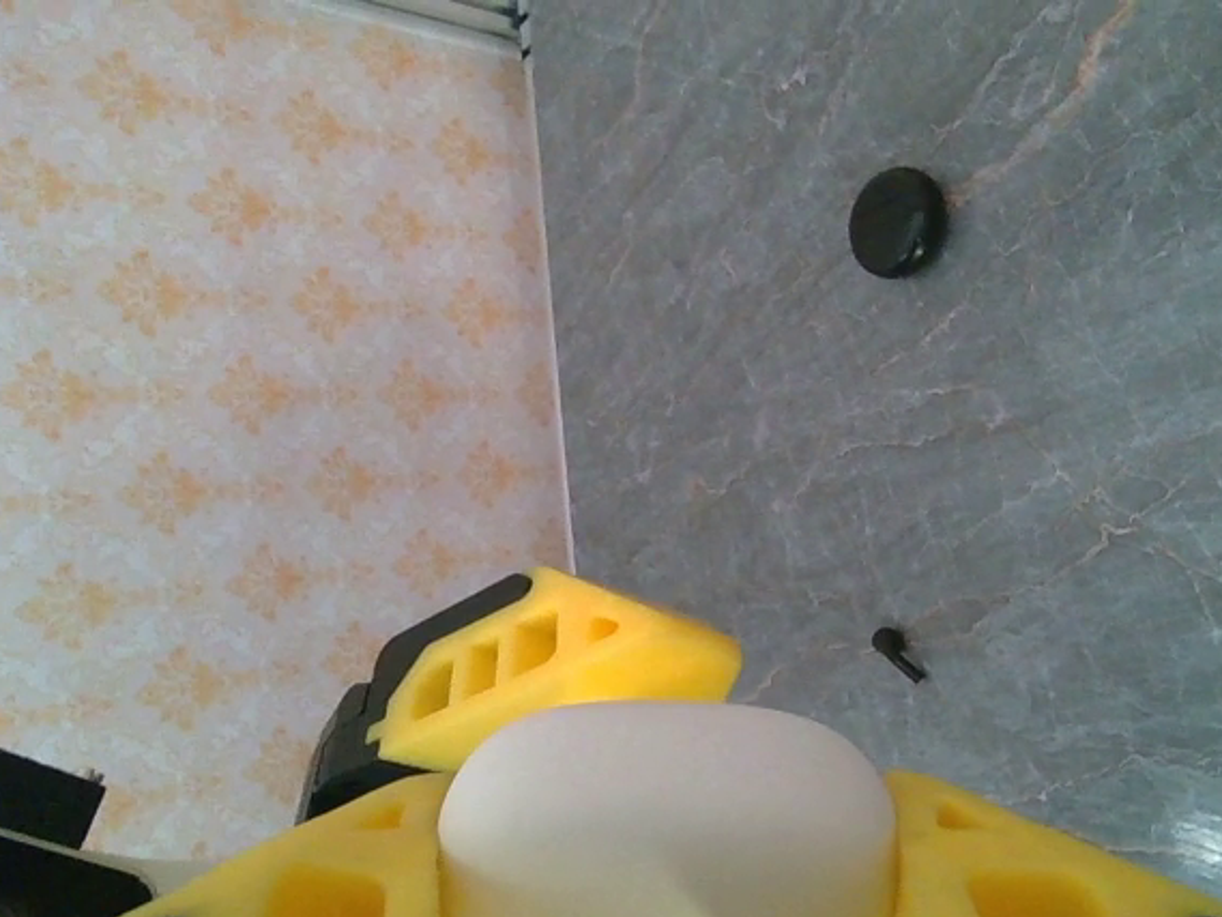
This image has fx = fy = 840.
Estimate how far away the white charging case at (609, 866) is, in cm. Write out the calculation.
True span ≈ 3.9 cm
Edge pixels: (441, 866), (894, 866)
Span in pixels = 894 - 441 = 453 px
Distance from the camera = focal length × true span / span in pixels = 840 × 3.9 / 453 = 7.2 cm
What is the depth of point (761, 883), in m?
0.069
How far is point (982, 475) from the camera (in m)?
0.376
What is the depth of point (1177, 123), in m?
0.298
